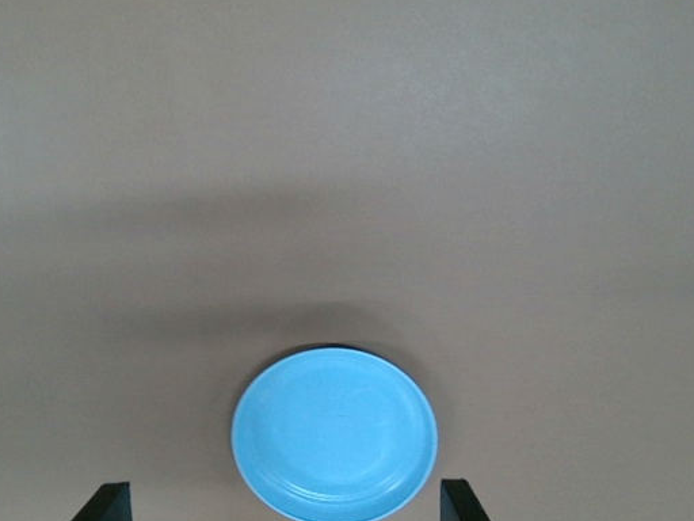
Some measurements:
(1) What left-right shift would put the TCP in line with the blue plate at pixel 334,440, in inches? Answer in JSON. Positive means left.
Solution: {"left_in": -1.1}
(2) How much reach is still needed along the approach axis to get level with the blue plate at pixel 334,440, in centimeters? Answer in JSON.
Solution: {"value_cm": 35.5}
